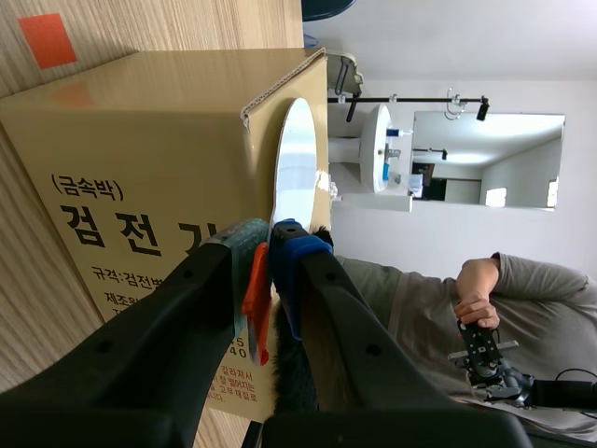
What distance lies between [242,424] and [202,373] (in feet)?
1.222

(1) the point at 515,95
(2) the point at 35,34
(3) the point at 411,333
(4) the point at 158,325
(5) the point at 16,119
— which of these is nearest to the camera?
(4) the point at 158,325

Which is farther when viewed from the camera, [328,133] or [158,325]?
[328,133]

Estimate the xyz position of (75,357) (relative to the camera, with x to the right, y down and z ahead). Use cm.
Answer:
(-3.8, 2.3, 6.0)

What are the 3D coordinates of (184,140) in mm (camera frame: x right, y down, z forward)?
(-36, -25, 111)

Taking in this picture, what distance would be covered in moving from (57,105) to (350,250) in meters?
2.481

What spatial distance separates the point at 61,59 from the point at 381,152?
2.181 metres

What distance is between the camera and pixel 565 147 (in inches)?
82.39

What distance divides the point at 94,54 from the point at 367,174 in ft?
6.958

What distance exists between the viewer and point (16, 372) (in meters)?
0.157

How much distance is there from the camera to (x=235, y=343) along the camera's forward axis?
16.5cm

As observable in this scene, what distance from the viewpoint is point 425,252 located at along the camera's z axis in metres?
2.390

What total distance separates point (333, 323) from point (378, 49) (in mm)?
2181

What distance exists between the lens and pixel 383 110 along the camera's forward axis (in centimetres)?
210.9

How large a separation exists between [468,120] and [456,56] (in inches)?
19.30

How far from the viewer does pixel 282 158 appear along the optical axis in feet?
0.416

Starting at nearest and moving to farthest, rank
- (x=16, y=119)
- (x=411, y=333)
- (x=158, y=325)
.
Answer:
1. (x=158, y=325)
2. (x=16, y=119)
3. (x=411, y=333)

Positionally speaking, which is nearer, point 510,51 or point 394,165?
point 510,51

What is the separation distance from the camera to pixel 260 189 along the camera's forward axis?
11.9 cm

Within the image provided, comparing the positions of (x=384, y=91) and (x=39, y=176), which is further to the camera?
(x=384, y=91)

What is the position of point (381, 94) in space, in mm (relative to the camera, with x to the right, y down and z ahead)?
(505, -834, 2389)

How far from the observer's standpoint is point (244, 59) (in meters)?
0.169

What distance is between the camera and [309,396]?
7.25 inches
